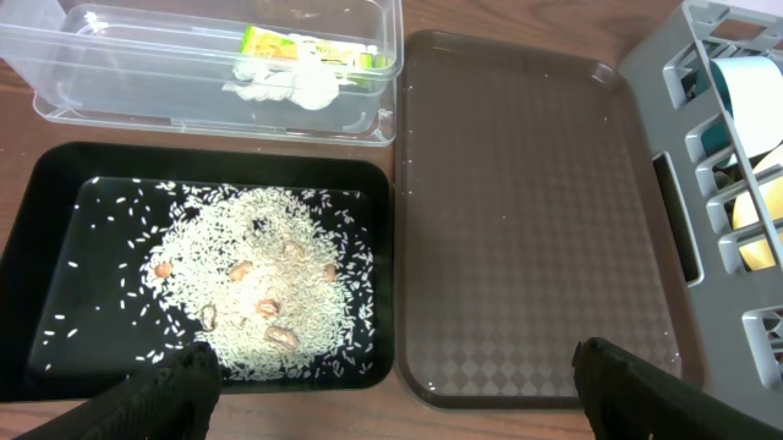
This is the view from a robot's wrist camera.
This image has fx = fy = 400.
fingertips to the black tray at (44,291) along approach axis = 6.6 in
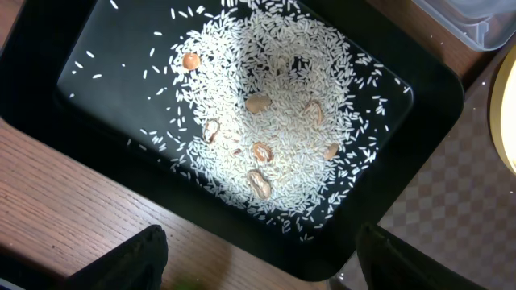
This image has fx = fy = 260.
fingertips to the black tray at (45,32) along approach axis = 4.3 in
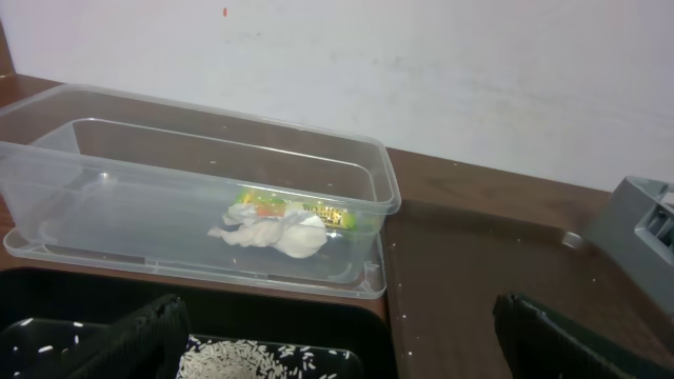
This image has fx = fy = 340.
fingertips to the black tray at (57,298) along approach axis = 4.1 in
